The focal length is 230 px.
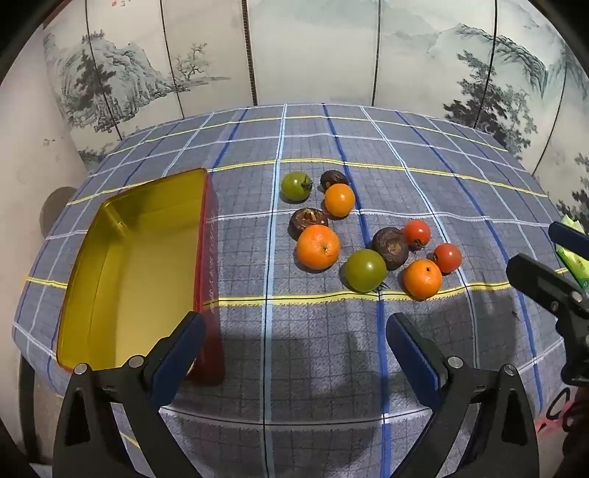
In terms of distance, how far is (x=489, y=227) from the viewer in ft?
0.786

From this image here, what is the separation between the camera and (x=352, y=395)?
14.2cm

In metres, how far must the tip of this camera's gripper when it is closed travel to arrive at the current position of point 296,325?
0.060

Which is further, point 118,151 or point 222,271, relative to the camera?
point 118,151

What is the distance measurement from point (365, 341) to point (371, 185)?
0.211 metres

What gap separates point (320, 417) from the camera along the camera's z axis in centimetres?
13.2

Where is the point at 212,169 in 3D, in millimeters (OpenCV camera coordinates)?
(-132, -127, 331)

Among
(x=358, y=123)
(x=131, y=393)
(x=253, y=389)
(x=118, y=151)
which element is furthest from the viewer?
(x=118, y=151)

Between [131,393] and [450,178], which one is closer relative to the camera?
[131,393]

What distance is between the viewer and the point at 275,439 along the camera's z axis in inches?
4.83

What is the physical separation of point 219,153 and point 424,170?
359 mm

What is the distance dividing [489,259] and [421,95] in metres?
0.846

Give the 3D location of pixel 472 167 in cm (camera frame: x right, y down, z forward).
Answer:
(36.7, -16.9, 34.0)

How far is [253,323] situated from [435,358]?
0.151m

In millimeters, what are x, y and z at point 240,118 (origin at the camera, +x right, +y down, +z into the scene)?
(-132, -316, 474)

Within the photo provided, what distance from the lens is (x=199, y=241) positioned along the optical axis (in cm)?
17.7

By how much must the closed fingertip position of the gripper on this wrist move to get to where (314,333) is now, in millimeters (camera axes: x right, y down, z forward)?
(16, 35, 46)

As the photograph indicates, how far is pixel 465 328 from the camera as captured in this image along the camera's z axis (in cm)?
16.3

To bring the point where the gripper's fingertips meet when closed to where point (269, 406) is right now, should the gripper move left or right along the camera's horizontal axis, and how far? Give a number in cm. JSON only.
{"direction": "left", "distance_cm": 1.9}

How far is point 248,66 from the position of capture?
0.658 m

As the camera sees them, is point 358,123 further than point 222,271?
Yes

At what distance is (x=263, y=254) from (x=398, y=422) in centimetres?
20.1

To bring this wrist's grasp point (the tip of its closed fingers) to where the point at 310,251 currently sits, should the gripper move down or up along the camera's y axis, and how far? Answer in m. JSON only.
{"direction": "up", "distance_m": 0.032}

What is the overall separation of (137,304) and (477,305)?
1.176 ft

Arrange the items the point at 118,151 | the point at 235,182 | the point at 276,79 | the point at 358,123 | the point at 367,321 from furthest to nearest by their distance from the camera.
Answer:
1. the point at 276,79
2. the point at 118,151
3. the point at 358,123
4. the point at 235,182
5. the point at 367,321

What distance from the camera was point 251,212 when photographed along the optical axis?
26.6 centimetres

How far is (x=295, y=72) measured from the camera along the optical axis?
684 millimetres
